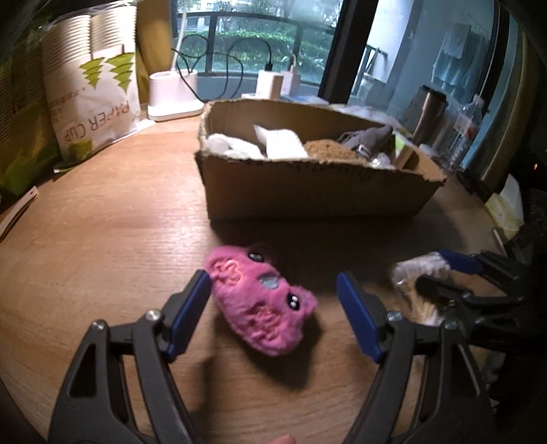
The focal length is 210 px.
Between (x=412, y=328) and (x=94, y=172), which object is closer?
(x=412, y=328)

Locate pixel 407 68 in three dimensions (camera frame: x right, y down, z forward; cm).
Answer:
(143.4, -160.2, 140.3)

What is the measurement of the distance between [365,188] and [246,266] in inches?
4.68

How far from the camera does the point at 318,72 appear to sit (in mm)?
1686

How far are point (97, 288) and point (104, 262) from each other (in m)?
0.024

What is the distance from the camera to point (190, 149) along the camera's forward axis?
0.242m

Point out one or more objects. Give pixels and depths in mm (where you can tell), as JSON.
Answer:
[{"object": "paper cup pack", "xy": [92, 102]}, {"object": "cardboard box", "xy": [308, 191], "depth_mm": 159}, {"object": "pink plush toy", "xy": [262, 304], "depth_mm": 106}]

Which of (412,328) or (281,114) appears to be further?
(281,114)

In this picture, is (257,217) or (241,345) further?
(257,217)

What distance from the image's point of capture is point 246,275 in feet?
0.375

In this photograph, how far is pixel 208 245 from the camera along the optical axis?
0.523 feet

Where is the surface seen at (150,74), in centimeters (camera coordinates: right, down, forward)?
(-24.4, -29.5, 29.3)

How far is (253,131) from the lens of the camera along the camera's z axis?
0.235m

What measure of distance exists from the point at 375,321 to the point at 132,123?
36.3cm

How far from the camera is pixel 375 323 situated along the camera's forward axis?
0.069 metres

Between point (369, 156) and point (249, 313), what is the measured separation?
8.24 inches

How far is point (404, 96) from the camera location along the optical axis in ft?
5.499

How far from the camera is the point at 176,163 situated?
0.723 feet
